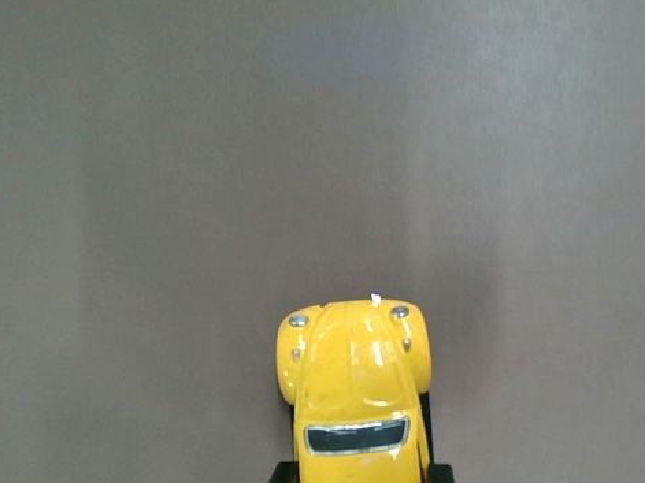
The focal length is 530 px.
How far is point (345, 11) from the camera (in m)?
0.17
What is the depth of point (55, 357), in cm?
17.3
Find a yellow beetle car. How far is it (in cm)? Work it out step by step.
Position in the image: (353, 361)
Opposite edges: (299, 470), (428, 456)
Apparent size = √((428 - 299)² + (470 - 456)²) = 130 px
Physical size ≈ 3.6 cm
Distance = focal length · physical size / apparent size = 530 · 3.6 / 130 = 14.7 cm
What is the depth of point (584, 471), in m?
0.17
